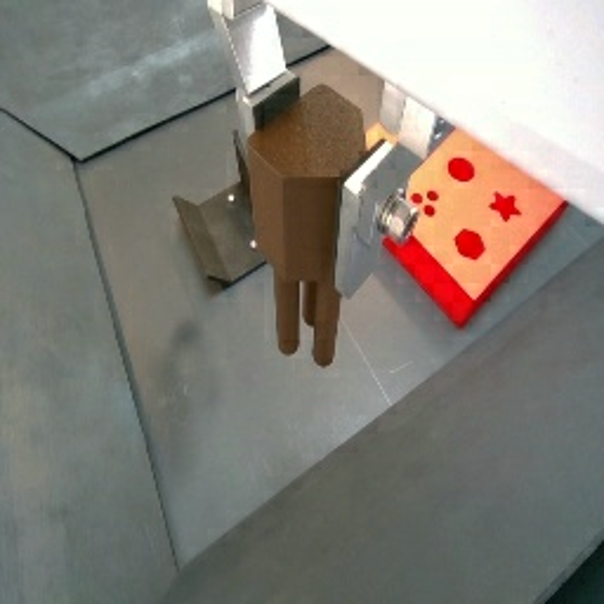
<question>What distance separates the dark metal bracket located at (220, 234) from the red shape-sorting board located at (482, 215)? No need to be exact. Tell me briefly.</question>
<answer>34 cm</answer>
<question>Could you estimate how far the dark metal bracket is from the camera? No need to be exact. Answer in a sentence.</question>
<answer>The dark metal bracket sits about 51 cm away.</answer>
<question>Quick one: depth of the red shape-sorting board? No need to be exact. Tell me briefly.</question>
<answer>Looks like 45 cm.</answer>
